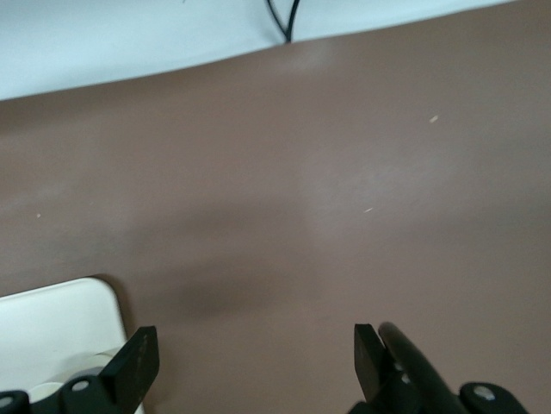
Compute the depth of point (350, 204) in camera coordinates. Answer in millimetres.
379mm

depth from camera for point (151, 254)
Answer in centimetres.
38.4cm

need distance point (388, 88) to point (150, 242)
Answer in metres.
0.326m

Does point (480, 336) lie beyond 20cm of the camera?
Yep

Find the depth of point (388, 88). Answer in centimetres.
37.8cm

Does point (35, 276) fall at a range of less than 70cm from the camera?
Yep

